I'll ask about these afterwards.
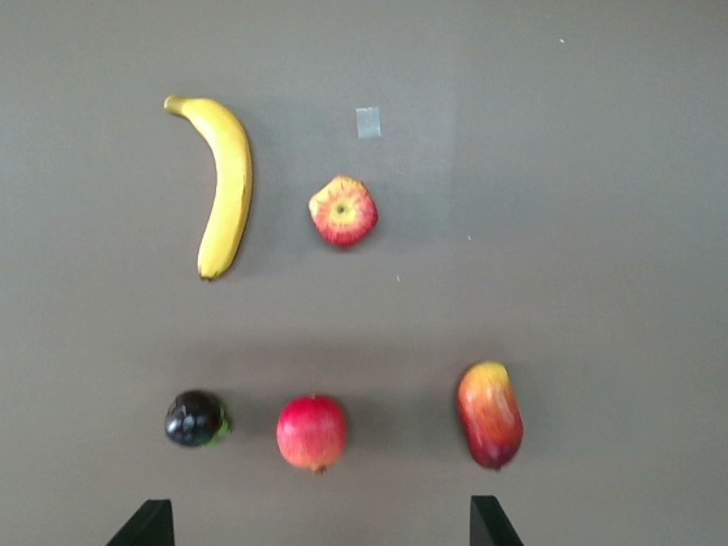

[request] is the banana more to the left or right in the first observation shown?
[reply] left
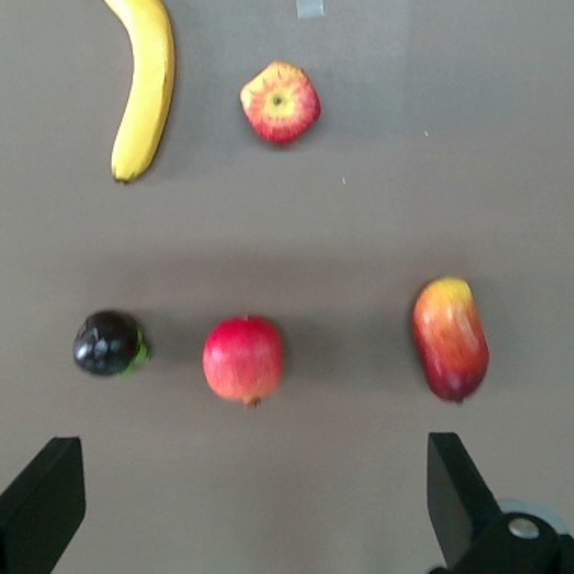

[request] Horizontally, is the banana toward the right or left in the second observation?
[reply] left
